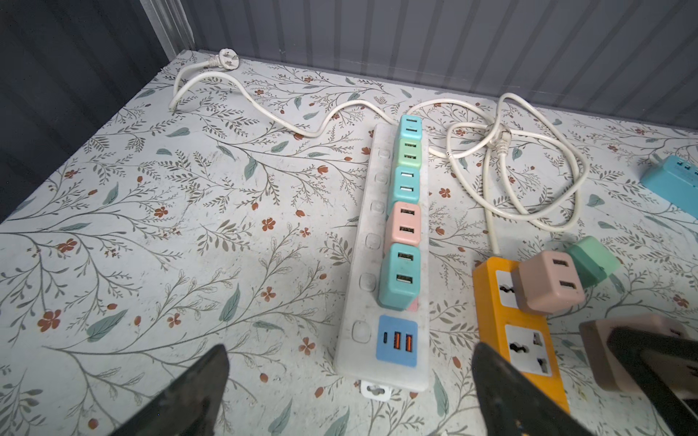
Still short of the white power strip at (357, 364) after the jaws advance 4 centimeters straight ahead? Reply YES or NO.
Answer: YES.
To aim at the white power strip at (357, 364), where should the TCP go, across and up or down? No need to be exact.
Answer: 1 centimeter to the right, 10 centimeters down.
